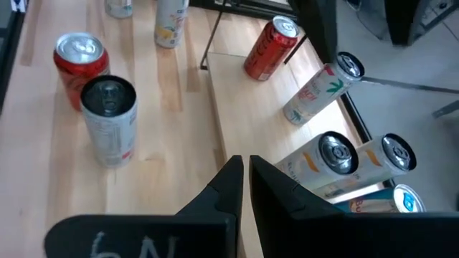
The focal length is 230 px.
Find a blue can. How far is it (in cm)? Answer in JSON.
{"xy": [397, 199], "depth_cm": 29.1}
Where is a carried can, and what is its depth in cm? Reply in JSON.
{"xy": [277, 39], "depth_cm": 40.5}
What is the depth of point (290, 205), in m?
0.062
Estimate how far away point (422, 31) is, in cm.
295.0
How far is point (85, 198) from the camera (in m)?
0.328
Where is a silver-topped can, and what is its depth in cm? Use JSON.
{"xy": [323, 163], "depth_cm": 25.5}
